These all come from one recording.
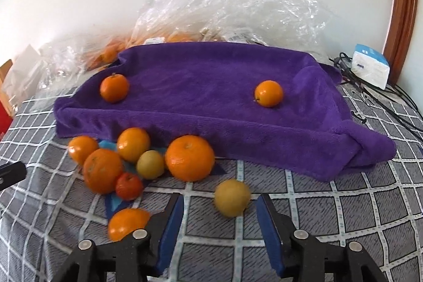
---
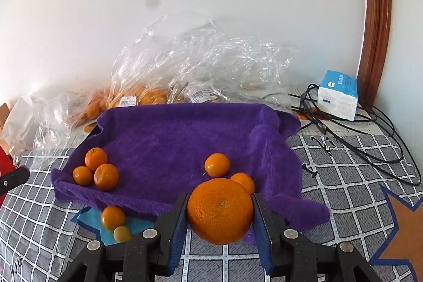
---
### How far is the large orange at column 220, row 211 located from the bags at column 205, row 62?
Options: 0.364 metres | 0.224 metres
0.364 metres

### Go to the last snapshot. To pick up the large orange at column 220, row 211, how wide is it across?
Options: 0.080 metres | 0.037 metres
0.037 metres

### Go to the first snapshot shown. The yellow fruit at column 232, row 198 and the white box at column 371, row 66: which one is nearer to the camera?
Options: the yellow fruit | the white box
the yellow fruit

